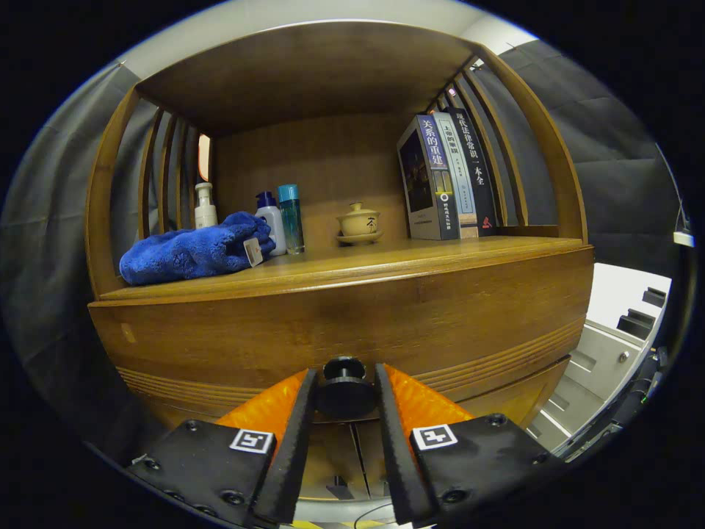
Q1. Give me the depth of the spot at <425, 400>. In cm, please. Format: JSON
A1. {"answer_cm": 9.4}

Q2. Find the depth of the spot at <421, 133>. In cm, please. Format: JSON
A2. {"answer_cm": 32.8}

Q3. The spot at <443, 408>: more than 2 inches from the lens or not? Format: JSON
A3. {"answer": true}

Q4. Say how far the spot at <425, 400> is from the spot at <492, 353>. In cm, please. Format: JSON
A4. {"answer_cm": 12.7}

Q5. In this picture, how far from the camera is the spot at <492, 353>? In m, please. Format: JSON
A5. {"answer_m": 0.179}

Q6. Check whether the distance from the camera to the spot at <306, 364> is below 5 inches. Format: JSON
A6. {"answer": false}

